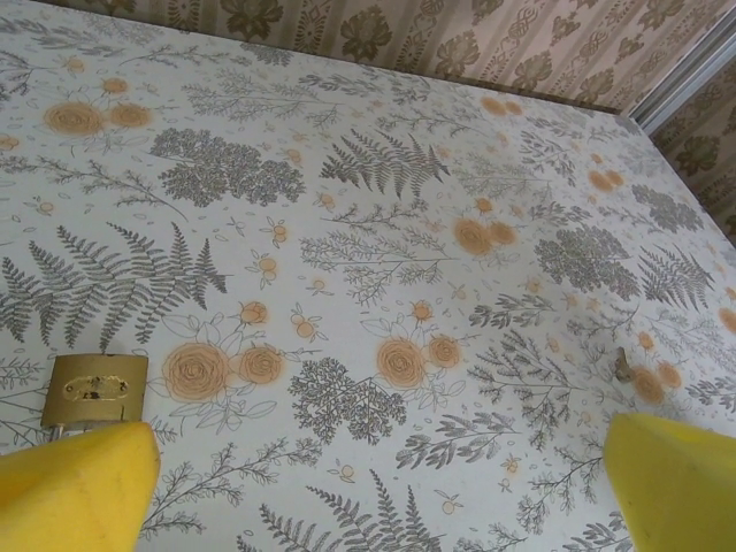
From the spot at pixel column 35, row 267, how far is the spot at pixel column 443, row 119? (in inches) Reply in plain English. In the real scene, the spot at pixel column 35, row 267 and the spot at pixel column 443, row 119 are separated by 17.8 inches, point to point.
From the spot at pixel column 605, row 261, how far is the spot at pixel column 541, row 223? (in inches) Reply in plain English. In the real scene, the spot at pixel column 605, row 261 and the spot at pixel column 541, row 223 are separated by 3.5 inches, point to point.
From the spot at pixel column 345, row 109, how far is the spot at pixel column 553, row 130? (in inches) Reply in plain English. In the real scene, the spot at pixel column 345, row 109 and the spot at pixel column 553, row 130 are separated by 13.2 inches, point to point.
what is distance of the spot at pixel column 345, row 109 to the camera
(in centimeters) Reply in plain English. The spot at pixel column 345, row 109 appears at a camera distance of 49.7 centimeters.
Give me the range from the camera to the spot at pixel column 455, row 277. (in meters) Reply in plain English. The spot at pixel column 455, row 277 appears at a camera distance of 0.416 meters.
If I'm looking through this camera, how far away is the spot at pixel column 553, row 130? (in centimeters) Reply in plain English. The spot at pixel column 553, row 130 lies at roughly 65.2 centimeters from the camera.
